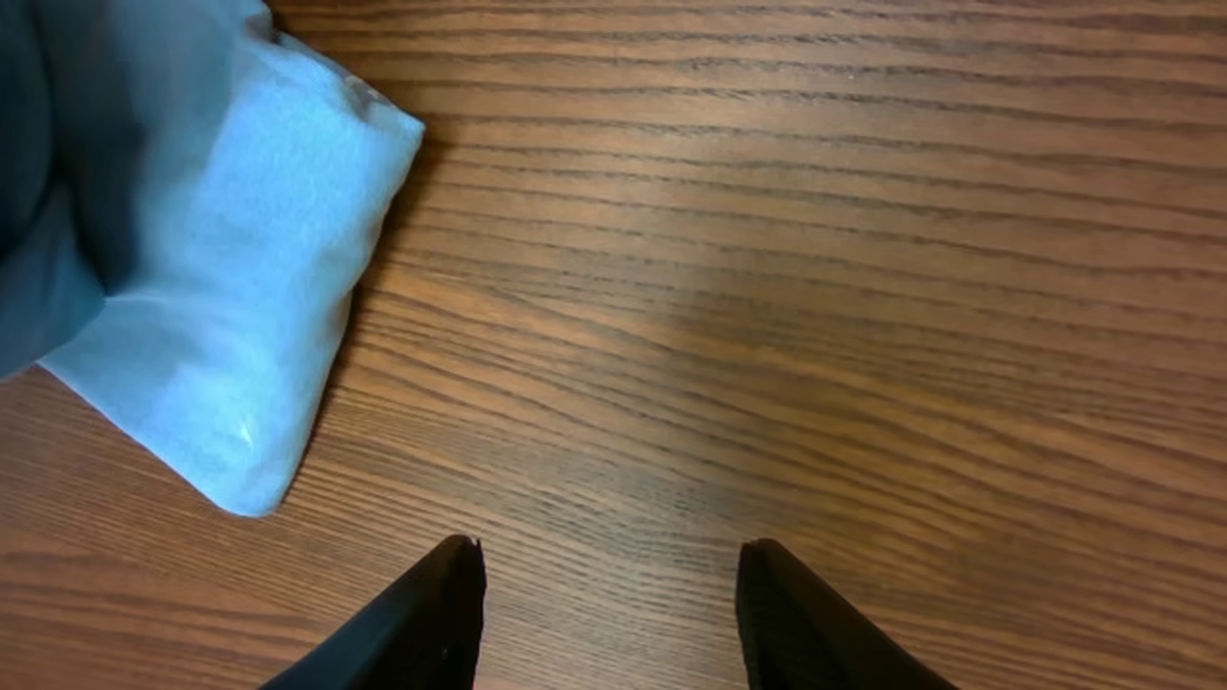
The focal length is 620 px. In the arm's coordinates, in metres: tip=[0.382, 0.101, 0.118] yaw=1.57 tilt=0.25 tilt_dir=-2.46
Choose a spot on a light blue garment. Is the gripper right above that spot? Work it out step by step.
Light blue garment: at (215, 165)
Where the gripper would land: (667, 359)
Error right in the image ≈ -0.132 m
Error up in the image ≈ 0.064 m
Image right, in the arm's axes = (cos(yaw), sin(yaw)) = (cos(1.57), sin(1.57)) = (0.001, 1.000)
Image up, in the arm's axes = (-sin(yaw), cos(yaw)) = (-1.000, 0.001)
Move = error right × image right + error up × image up = -0.132 × (0.001, 1.000) + 0.064 × (-1.000, 0.001) = (-0.064, -0.132) m
Goal = tip + move = (0.382, 0.101) + (-0.064, -0.132) = (0.318, -0.031) m
Distance to move = √((-0.064)² + (-0.132)²) = 0.147 m
Lined up (within 0.02 m)? 0.147 ≥ 0.02, so no
